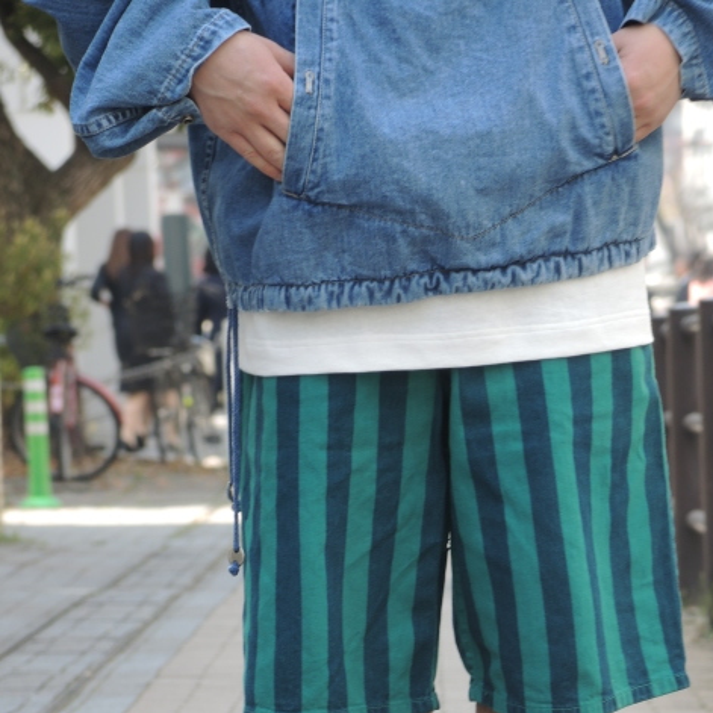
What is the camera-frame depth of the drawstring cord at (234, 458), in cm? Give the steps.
Opposite edges: (231, 307), (236, 576)
Real size parallel to the image plane ≈ 24.0 cm
Size in pixels = sqrt((236 - 231)^2 + (576 - 307)^2) = 269 px
Focal length ≈ 6980 px
Depth = focal length * real size / size in pixels = 6980 * 24.0 / 269 = 622.8 cm
